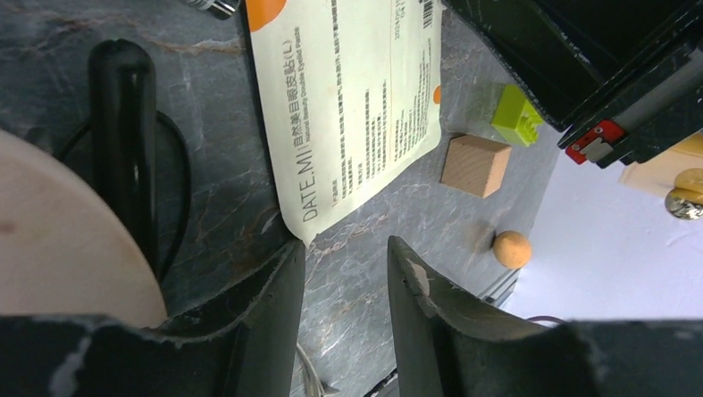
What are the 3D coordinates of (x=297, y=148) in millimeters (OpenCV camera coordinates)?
(-18, -17, 129)

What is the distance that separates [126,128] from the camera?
2.85 inches

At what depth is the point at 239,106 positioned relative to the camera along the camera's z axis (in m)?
0.11

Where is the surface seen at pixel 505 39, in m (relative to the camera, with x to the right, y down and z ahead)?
(0.062, -0.064, 0.156)

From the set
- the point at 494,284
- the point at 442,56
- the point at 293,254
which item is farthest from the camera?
the point at 494,284

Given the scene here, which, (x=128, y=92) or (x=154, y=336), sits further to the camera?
(x=128, y=92)

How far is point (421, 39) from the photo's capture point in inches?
6.48

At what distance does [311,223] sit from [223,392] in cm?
9.6

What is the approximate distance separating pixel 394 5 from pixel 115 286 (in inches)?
5.05

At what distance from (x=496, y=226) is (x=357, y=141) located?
0.32 metres

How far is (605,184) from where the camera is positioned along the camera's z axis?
63.2cm

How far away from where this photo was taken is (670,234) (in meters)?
0.59

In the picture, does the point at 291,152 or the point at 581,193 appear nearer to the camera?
the point at 291,152

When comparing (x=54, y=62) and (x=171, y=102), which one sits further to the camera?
(x=171, y=102)

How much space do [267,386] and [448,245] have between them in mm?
248

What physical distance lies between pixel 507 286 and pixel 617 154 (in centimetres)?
58.6

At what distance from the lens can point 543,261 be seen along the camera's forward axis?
0.70 m

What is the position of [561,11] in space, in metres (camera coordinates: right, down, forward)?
(0.075, -0.067, 0.137)

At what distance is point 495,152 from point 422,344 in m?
0.17

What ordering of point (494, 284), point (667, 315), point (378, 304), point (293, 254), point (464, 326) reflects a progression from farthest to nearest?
point (667, 315), point (494, 284), point (378, 304), point (293, 254), point (464, 326)

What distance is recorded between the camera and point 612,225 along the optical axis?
630 millimetres

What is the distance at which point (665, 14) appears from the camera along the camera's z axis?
0.12 m

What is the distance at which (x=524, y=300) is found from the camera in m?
0.72
